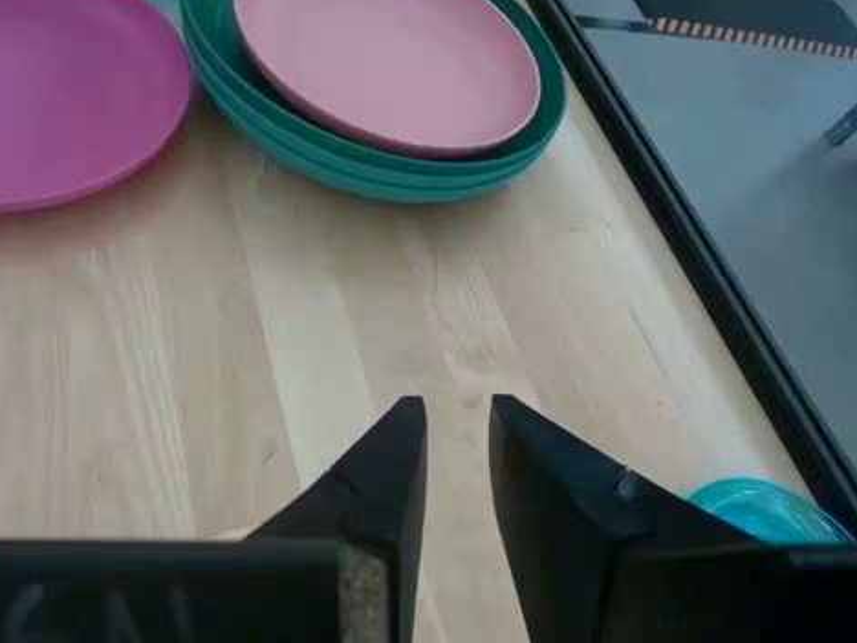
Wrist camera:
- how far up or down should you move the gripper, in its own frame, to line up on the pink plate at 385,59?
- 3.0 in up
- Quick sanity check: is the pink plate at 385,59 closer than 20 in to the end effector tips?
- Yes
